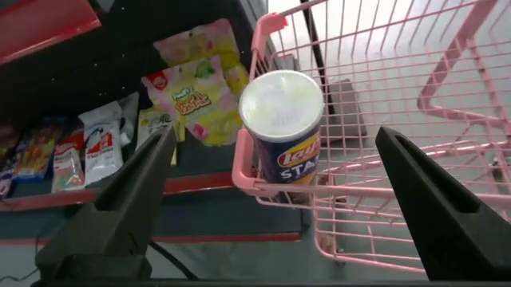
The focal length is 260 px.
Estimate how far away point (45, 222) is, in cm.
129.8
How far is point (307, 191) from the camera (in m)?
0.262
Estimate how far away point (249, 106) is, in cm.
20.9
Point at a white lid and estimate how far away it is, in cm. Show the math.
Pixel: (281, 100)
Edge pixels: (239, 106), (323, 106)
Span in pixels = 323 - 239 = 84 px
True span ≈ 6.5 cm
Distance = focal length × true span / span in pixels = 260 × 6.5 / 84 = 20.1 cm
